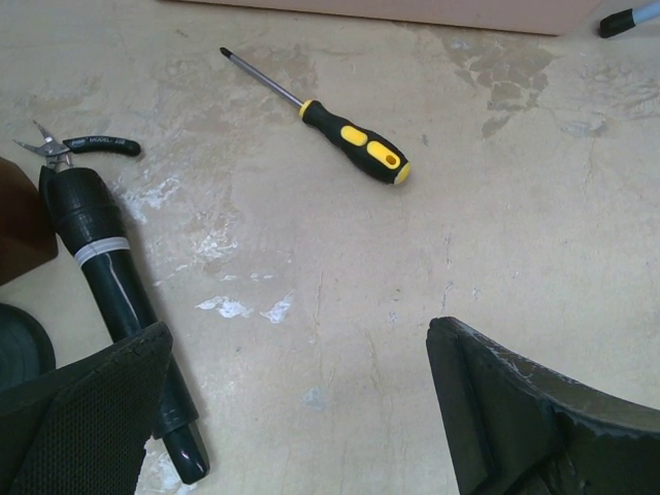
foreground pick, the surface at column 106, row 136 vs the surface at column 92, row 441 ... The surface at column 92, row 441.
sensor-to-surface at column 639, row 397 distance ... 0.338m.
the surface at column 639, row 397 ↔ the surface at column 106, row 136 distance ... 0.469m.
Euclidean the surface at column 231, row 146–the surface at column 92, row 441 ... 0.307m.
